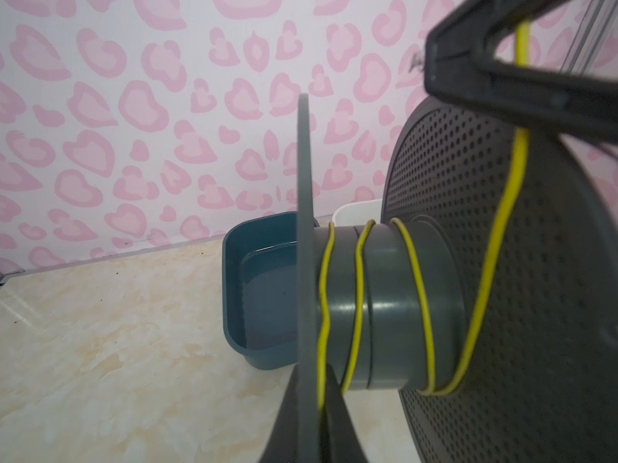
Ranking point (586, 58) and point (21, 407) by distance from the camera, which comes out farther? Point (586, 58)
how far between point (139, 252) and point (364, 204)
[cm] ~46.4 cm
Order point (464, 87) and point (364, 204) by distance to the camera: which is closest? Point (464, 87)
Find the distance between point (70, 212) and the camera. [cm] ~49.4 cm
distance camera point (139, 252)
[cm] ~53.8 cm
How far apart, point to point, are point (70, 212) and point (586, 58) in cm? ~100.5 cm
